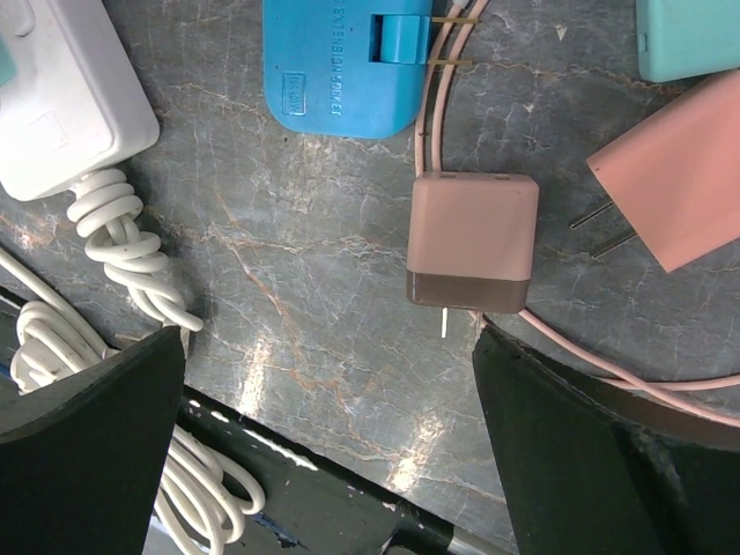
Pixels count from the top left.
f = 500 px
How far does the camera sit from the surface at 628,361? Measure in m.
0.197

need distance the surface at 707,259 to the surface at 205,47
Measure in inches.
7.9

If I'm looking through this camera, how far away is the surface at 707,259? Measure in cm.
17.6

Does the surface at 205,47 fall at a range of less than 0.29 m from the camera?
Yes.

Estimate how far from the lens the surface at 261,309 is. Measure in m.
0.238

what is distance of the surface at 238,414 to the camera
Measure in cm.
27.2

